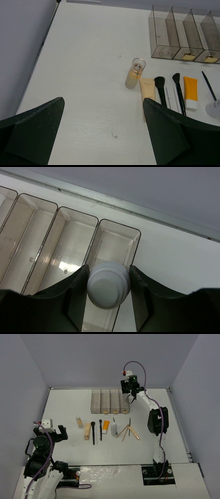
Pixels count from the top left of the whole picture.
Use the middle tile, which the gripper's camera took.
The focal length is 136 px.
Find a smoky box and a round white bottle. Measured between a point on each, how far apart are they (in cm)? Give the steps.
Smoky box: at (118, 229), depth ≈ 27.3 cm
Round white bottle: at (108, 285), depth ≈ 10.1 cm
Difference in the image plane ≈ 7.0 cm
Depth difference = 27.3 − 10.1 = 17.2 cm
Total distance = √(difference in the image plane² + depth difference²) = √(7.0² + 17.2²) = 18.6 cm
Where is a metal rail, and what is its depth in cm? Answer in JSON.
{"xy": [137, 208], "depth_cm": 33.3}
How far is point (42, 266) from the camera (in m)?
0.264
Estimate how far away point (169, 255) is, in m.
0.298
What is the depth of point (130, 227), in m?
0.249
